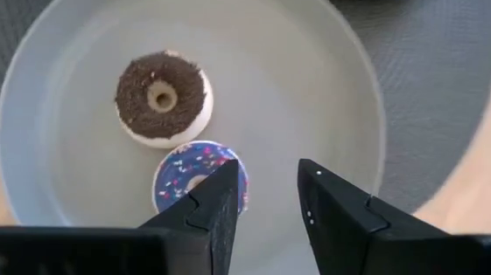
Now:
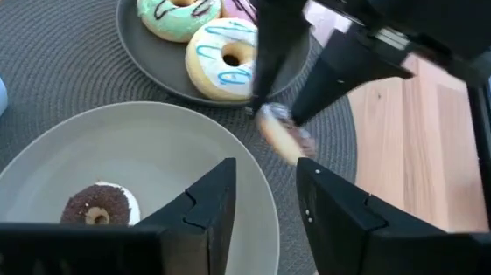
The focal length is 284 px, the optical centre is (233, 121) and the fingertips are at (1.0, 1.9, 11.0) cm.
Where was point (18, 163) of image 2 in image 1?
[60, 9]
